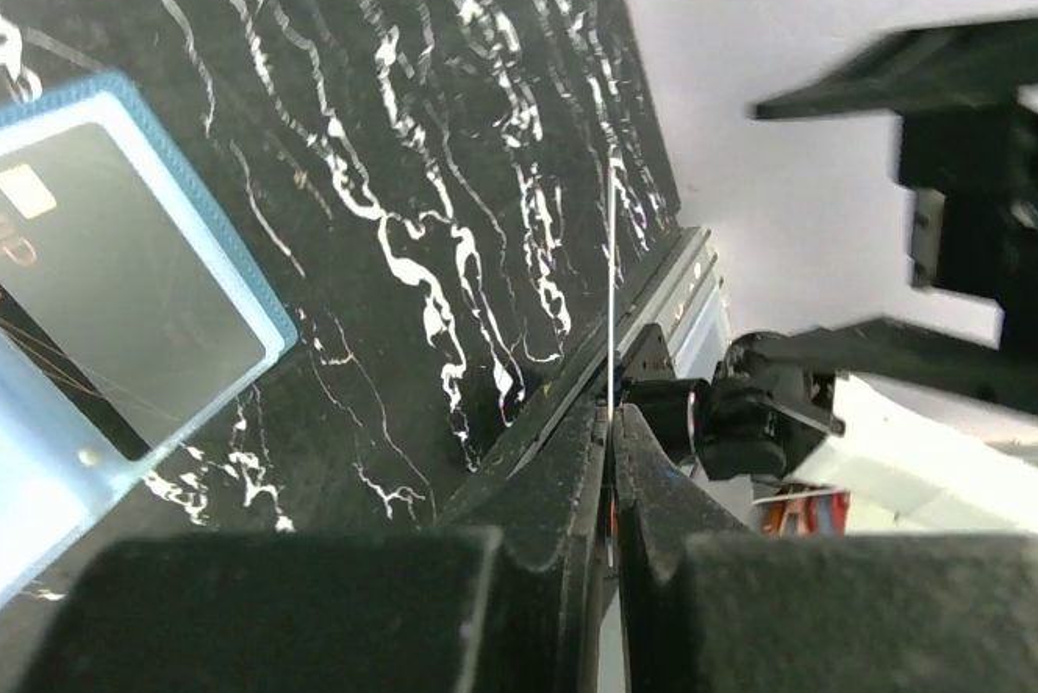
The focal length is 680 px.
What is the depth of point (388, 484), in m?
0.296
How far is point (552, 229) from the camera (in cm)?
44.1
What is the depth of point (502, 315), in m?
0.384
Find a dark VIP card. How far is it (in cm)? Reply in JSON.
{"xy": [94, 287], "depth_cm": 18.9}
